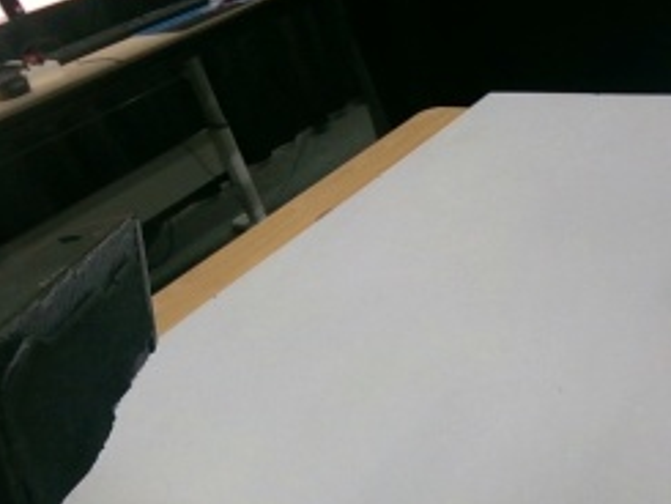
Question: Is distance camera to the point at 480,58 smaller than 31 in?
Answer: No.

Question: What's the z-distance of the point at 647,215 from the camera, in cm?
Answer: About 39.4 cm.

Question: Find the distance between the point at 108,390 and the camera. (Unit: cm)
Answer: About 8.4 cm.

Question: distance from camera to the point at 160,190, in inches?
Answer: About 72.3 in.

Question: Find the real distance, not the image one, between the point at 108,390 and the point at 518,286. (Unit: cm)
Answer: About 32.6 cm.

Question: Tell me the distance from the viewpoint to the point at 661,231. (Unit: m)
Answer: About 0.375 m.

